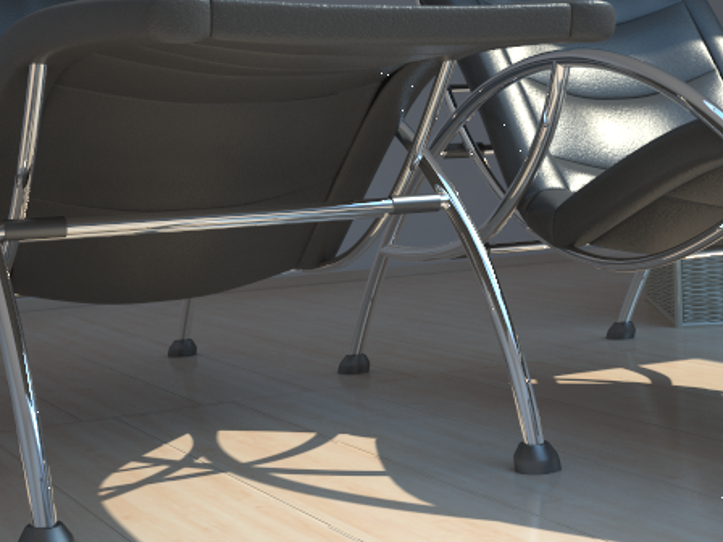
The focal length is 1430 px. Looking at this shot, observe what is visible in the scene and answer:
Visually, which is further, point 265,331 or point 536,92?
point 265,331

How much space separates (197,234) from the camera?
2.52m

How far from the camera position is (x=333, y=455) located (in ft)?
7.97

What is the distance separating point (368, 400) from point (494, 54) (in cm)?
75

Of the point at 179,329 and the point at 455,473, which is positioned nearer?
the point at 455,473

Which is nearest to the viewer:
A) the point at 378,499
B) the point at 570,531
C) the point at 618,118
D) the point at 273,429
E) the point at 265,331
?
the point at 570,531

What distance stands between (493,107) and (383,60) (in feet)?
3.00

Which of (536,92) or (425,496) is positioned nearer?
(425,496)

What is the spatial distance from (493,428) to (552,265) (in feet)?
11.2

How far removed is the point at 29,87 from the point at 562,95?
3.04ft

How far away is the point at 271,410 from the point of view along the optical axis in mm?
2895

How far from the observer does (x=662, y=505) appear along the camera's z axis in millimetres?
1966

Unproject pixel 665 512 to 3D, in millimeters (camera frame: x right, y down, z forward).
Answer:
(416, 331, 1930)

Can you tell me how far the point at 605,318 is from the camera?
160 inches

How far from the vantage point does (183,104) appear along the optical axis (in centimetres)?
220

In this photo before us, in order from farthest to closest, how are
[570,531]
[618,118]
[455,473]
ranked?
[618,118] > [455,473] > [570,531]

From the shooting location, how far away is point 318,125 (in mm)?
2382

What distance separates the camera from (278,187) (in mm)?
2502

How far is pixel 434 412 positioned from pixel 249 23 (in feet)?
4.28

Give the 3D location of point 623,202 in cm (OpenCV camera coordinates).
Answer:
(44, -12, 239)

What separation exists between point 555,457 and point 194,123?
765 millimetres

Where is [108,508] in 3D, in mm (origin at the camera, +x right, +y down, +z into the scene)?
(-372, 353, 2151)

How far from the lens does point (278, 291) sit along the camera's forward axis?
17.8 feet
